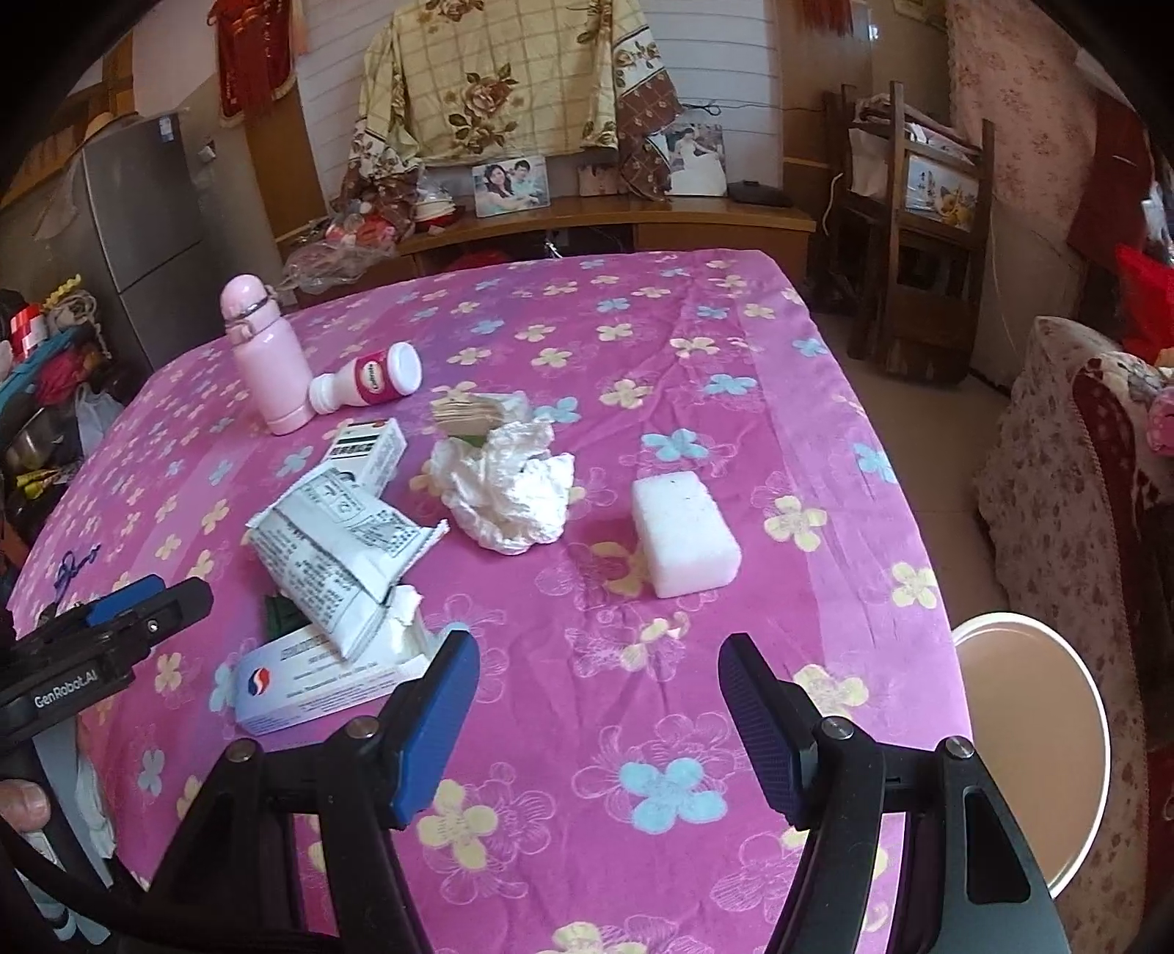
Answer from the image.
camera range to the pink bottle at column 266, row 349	31.3 cm
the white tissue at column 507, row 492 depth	23.0 cm
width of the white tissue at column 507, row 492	7.4 cm
